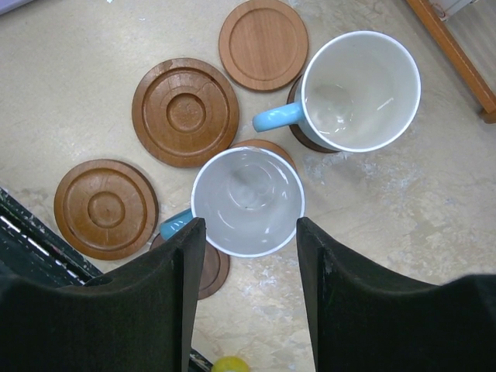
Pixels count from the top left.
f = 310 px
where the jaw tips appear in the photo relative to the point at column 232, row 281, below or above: above
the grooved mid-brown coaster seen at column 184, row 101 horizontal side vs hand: left
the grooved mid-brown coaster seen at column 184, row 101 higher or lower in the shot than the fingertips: higher
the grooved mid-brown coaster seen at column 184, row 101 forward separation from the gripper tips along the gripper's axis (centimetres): 18.5
